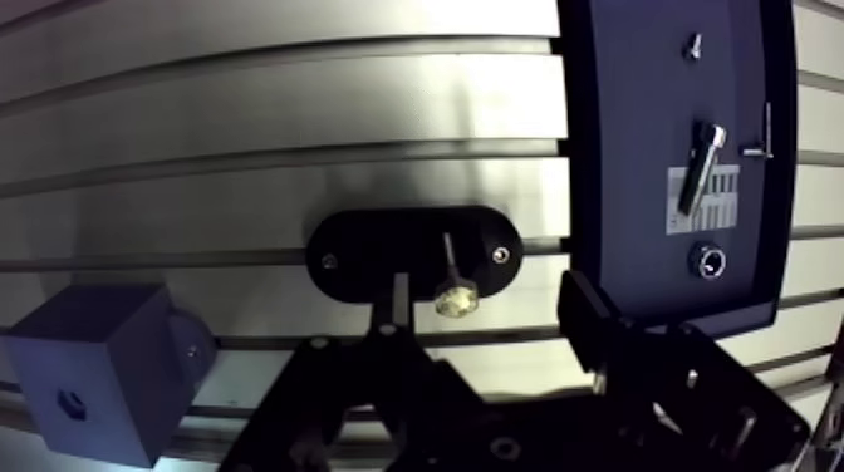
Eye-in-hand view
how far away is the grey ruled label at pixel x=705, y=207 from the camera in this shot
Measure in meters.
0.224 m
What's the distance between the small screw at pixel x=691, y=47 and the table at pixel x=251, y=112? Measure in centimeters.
22.1 cm
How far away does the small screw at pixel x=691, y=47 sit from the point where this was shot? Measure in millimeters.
196 mm
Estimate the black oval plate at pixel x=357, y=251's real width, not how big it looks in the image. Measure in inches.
1.7 in
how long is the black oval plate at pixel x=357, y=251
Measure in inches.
4.1 in
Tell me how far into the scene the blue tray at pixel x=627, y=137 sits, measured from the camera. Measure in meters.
0.214 m
